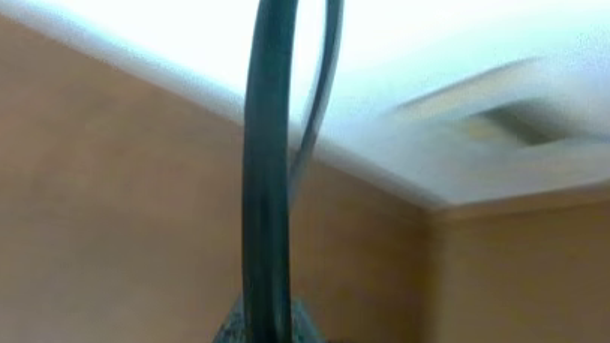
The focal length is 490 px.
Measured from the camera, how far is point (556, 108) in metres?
0.426

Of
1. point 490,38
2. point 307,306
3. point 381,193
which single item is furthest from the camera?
point 381,193

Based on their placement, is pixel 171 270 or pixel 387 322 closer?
pixel 171 270

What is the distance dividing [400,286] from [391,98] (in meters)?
0.291

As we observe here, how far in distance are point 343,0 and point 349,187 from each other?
315 mm

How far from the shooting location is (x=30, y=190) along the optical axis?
389 millimetres

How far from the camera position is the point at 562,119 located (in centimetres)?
43.7

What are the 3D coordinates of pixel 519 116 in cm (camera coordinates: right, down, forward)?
(18.9, -5.0, 44.2)

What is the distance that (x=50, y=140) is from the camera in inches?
15.97

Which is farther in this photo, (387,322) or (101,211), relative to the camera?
(387,322)

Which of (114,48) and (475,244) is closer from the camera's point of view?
(114,48)

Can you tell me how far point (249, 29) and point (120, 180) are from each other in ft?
0.602

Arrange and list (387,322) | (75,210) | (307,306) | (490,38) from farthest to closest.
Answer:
(387,322), (307,306), (75,210), (490,38)

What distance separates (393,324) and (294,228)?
18.5 cm

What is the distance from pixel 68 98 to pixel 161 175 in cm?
11.0

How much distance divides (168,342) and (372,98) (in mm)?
288

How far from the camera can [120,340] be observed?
41.0cm

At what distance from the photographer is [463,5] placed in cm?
32.6

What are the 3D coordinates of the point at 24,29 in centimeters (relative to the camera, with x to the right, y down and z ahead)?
(-24.9, -12.6, 40.9)

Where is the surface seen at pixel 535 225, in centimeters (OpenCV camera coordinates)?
(26.8, 6.2, 58.7)

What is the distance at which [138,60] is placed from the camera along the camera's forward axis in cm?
44.8

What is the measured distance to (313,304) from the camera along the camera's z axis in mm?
546

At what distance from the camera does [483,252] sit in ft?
2.048
